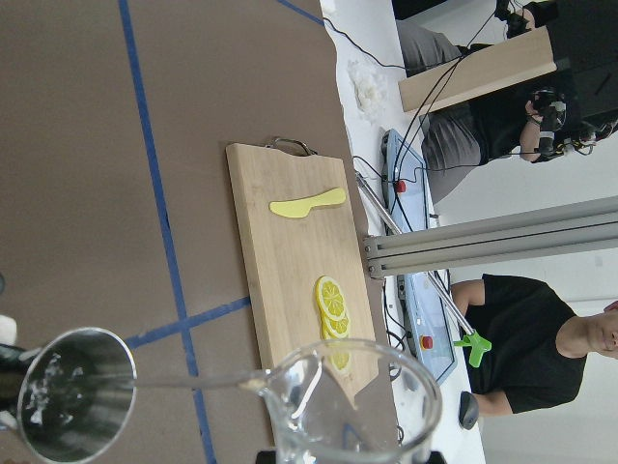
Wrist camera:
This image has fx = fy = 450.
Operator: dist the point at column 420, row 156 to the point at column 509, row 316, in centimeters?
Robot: Roughly 72.3 centimetres.
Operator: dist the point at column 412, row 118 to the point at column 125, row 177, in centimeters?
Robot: Roughly 111.0 centimetres.
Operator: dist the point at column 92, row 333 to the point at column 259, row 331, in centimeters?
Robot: Roughly 31.5 centimetres.
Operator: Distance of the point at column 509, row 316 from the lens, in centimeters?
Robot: Roughly 159.6 centimetres.
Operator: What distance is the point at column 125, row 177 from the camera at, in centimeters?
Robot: Roughly 38.6 centimetres.
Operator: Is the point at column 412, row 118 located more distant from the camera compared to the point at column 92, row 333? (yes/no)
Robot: Yes.
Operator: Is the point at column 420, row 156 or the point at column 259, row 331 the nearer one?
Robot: The point at column 259, row 331.
